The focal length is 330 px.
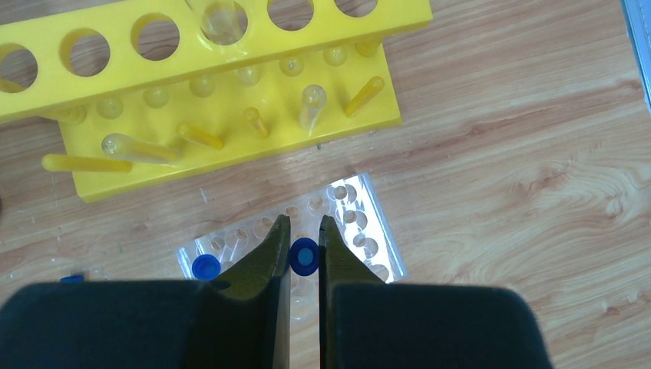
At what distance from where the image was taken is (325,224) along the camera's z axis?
0.426ft

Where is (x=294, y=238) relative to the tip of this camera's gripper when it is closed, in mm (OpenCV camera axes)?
(-15, 22, 96)

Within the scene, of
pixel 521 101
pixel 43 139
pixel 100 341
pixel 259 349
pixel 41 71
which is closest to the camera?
pixel 100 341

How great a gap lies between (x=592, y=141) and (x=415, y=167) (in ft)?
0.488

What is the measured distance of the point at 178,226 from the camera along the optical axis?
23.9cm

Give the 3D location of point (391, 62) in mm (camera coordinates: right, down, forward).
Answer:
(52, -91, 251)

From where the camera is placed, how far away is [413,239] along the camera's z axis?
0.253 metres

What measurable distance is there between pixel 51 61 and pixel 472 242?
28.1 centimetres

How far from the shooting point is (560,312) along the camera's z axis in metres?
0.262

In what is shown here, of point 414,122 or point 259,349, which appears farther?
point 414,122

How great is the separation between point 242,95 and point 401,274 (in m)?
0.176

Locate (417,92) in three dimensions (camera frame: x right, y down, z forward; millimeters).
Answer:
(73, -69, 253)

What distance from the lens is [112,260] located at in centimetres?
23.5

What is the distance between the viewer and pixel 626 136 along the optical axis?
10.48 inches

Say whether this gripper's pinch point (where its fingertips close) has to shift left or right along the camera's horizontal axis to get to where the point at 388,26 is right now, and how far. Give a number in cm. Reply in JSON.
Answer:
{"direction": "right", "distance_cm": 3.8}

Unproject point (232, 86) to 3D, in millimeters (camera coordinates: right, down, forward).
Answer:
(-63, -67, 229)

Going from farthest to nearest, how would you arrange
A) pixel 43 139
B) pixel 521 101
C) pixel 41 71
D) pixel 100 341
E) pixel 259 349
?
pixel 521 101 > pixel 43 139 > pixel 41 71 > pixel 259 349 > pixel 100 341

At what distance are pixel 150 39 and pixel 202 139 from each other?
0.112 m

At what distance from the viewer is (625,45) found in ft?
0.872

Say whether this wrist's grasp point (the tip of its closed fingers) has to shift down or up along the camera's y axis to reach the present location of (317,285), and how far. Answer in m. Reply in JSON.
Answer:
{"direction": "down", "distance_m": 0.057}

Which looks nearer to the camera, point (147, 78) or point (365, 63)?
point (147, 78)

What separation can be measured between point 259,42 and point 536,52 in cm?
23.0

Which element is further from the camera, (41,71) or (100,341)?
(41,71)

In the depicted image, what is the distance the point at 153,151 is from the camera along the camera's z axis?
183mm

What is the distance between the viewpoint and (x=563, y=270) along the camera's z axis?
26.2 centimetres

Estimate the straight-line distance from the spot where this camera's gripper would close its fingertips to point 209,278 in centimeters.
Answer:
5.5

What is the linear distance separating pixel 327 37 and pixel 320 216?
13.1cm
